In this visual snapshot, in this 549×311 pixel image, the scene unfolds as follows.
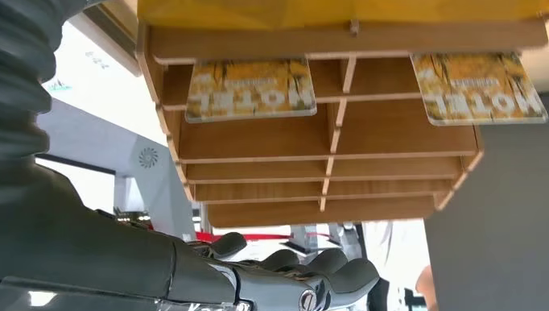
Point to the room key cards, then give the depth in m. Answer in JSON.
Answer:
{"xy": [252, 89], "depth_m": 0.155}

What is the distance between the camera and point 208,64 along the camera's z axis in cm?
16.9

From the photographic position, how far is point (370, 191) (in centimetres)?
27.0

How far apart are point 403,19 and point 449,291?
26.6cm

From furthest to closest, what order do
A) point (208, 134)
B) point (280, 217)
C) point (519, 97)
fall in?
point (280, 217), point (208, 134), point (519, 97)

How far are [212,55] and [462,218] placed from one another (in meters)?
0.301

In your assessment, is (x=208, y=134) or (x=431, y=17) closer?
(x=431, y=17)

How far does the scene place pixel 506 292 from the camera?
1.006 feet

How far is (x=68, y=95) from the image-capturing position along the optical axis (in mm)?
289

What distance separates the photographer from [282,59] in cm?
16.9

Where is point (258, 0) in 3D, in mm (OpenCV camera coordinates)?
(-7, -75, 170)

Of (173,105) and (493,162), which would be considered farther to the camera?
(493,162)

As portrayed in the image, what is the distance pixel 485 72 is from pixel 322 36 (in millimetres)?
81

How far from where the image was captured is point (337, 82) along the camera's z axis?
7.54 inches

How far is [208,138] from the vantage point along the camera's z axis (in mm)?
232

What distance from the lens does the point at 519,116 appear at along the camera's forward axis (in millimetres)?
150

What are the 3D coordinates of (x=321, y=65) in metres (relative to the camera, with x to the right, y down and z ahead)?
(0.027, -0.051, 0.198)

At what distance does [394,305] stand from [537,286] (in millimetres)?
1888
